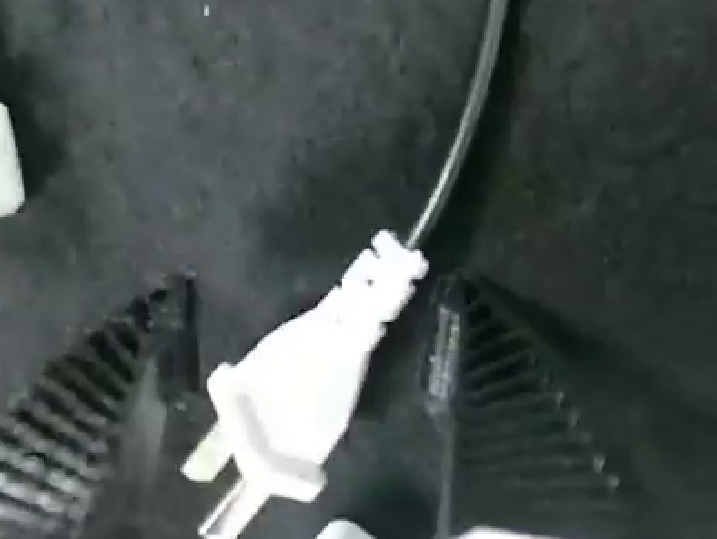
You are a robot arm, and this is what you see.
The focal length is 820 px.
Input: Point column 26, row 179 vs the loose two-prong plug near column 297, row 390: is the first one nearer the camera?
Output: no
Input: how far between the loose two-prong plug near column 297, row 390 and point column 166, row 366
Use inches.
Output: 0.8 in
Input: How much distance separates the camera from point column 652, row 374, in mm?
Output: 123 mm
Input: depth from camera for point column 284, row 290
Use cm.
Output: 13.6 cm
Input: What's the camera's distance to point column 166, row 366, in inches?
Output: 4.5 in
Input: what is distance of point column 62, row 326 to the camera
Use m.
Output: 0.152 m
